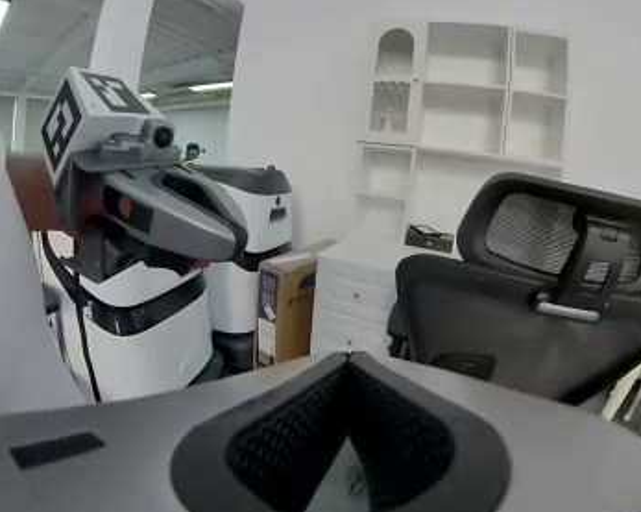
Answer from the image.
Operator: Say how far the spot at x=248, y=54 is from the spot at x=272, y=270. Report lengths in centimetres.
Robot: Approximately 166.6 centimeters
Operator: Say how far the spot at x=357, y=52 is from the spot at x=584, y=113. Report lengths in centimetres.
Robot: Approximately 131.3 centimeters
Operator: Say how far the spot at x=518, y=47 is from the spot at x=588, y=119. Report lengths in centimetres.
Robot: Approximately 52.2 centimeters
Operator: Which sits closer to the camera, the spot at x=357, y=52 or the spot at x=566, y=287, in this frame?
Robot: The spot at x=566, y=287
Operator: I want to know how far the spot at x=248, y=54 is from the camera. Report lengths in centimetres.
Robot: Approximately 174.1 centimeters
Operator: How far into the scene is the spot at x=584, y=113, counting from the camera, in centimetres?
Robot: Approximately 93.1 centimeters
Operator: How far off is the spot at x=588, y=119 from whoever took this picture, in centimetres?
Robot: Approximately 92.9 centimeters
